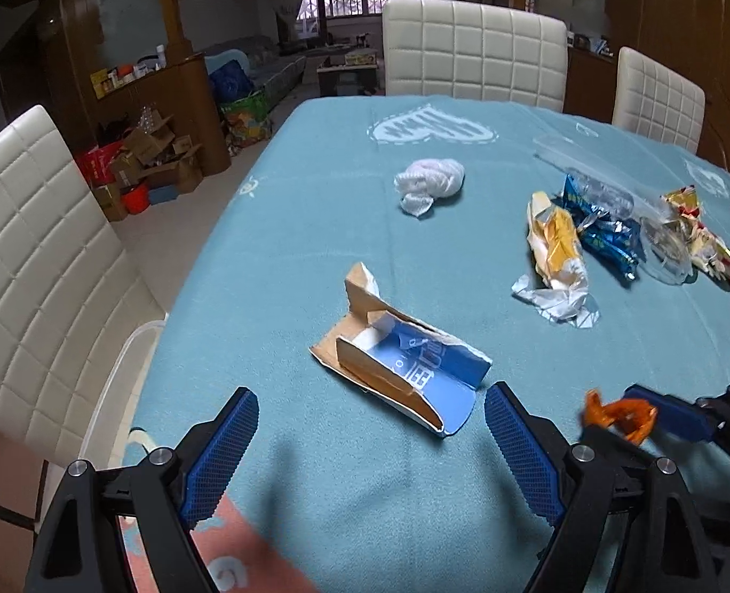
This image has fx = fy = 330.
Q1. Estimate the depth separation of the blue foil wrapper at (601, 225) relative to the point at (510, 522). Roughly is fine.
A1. 9 centimeters, approximately.

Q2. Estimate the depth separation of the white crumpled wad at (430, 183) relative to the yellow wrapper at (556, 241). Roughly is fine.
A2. 5 centimeters, approximately.

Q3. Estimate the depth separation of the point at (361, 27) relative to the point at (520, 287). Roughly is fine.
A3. 394 centimeters, approximately.

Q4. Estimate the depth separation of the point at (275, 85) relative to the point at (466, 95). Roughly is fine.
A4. 221 centimeters, approximately.

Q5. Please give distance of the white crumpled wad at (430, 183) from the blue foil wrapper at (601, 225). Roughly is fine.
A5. It comes to 14 centimeters.

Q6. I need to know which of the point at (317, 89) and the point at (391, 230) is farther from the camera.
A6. The point at (317, 89) is the farther one.

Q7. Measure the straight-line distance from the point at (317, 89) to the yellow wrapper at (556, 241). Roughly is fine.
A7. I'd say 394 centimeters.

